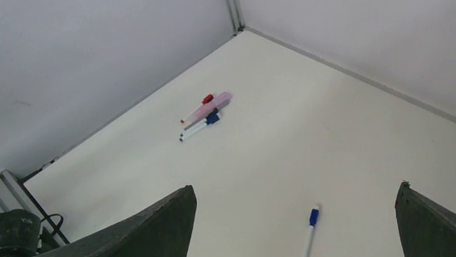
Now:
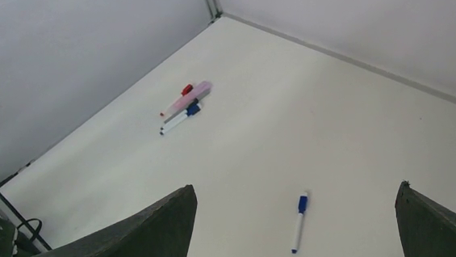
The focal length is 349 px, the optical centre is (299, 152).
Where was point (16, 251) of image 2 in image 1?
[40, 245]
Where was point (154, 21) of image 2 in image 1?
[180, 31]
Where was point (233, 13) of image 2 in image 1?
[255, 27]
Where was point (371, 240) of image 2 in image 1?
[379, 256]
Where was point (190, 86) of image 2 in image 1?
[211, 96]
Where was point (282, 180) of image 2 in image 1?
[295, 192]
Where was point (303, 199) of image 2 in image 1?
[315, 212]
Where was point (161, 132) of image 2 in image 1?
[181, 139]
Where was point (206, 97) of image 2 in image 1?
[225, 107]
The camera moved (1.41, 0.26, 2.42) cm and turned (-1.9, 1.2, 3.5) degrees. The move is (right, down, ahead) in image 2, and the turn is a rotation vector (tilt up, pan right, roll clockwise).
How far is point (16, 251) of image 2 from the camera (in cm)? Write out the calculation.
Match in image 1: (40, 245)
Lens distortion: too large to triangulate
Estimated depth ≈ 56.9 cm
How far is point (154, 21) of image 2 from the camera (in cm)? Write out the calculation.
Match in image 1: (180, 31)
Lens distortion: small
Corrected for the turn = (180, 31) rotated by (1.9, -1.2, -3.5) degrees = (163, 25)
Disparity in x = 163 − 154 = 9 px, too small to triangulate
Estimated depth ≈ 92.5 cm
